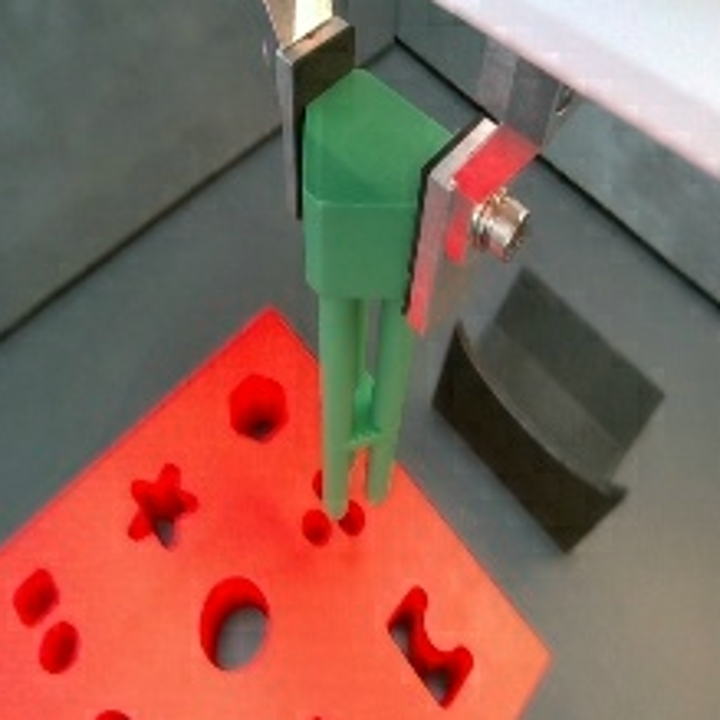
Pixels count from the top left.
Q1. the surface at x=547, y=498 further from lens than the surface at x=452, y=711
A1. yes

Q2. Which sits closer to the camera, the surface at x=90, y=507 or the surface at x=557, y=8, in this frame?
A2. the surface at x=557, y=8

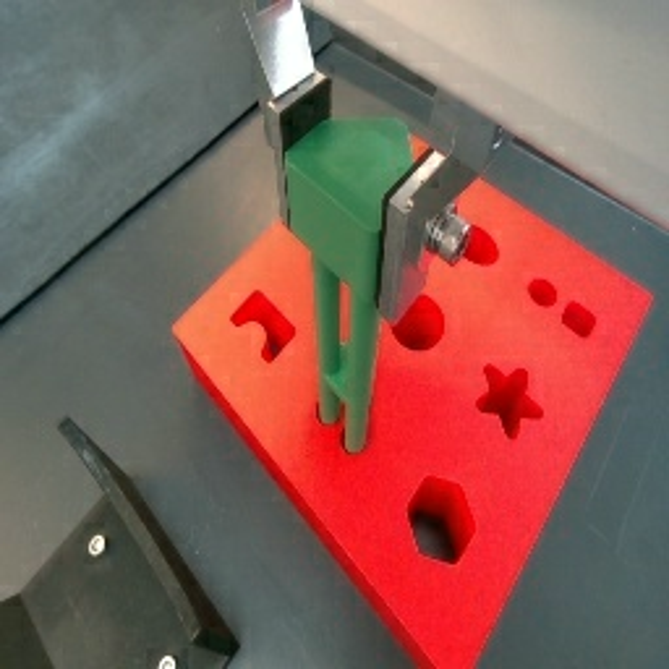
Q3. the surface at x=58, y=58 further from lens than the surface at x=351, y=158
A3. yes

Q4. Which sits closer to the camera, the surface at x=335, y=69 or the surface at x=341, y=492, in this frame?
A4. the surface at x=341, y=492

